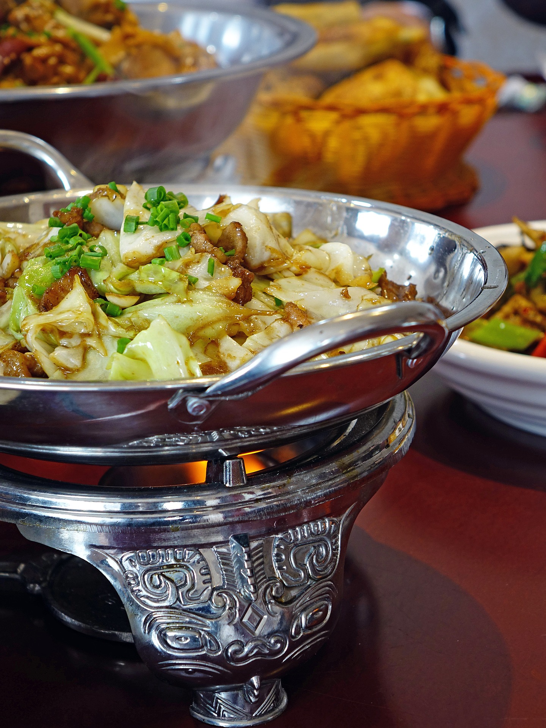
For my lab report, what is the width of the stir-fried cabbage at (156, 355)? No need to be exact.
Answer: Measured across, the stir-fried cabbage at (156, 355) comes to 3 centimeters.
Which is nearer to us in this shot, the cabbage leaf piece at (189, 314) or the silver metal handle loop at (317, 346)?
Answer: Of the cabbage leaf piece at (189, 314) and the silver metal handle loop at (317, 346), the one in front from the camera's view is the silver metal handle loop.
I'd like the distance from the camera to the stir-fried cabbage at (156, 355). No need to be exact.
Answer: Measured from the camera, the stir-fried cabbage at (156, 355) is 47 centimeters away.
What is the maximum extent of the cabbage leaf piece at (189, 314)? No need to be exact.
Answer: The longest visible dimension of the cabbage leaf piece at (189, 314) is 6 centimeters.
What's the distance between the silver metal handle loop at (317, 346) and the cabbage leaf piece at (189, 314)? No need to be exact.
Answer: The distance separating the silver metal handle loop at (317, 346) and the cabbage leaf piece at (189, 314) is roughly 11 centimeters.
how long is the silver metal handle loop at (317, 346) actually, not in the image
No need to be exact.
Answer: The overall length of the silver metal handle loop at (317, 346) works out to 10 centimeters.
